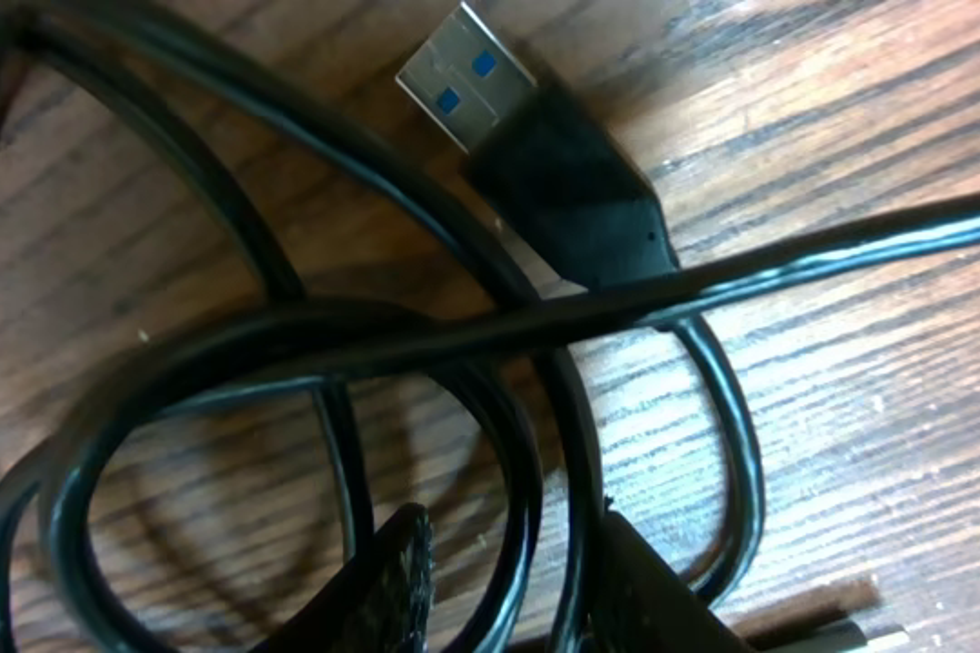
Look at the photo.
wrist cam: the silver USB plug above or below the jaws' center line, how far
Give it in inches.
2.7 up
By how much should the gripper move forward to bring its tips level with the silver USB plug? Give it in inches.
0.3
